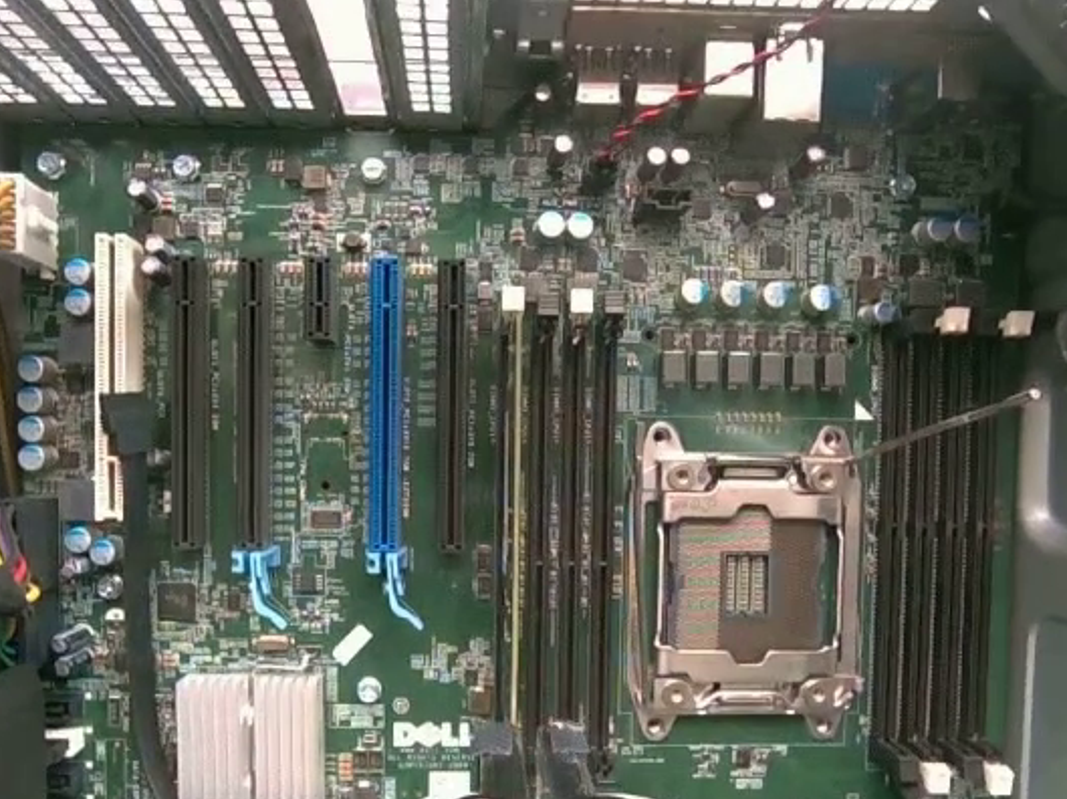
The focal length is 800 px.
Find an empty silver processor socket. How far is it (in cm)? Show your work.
Pixel: (745, 574)
Opposite edges: (743, 712), (746, 454)
Span in the image = √((746 − 743)² + (712 − 454)²) = 258 px
Physical span ≈ 8.3 cm
Depth = focal length × physical span ÷ span in the image = 800 × 8.3 ÷ 258 = 25.7 cm
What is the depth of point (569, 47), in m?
0.232
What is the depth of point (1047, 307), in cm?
24.9
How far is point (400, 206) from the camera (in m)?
0.251
